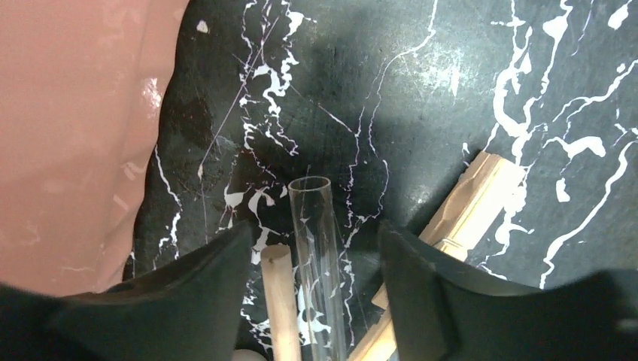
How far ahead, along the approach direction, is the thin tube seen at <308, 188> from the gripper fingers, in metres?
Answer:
approximately 0.011 m
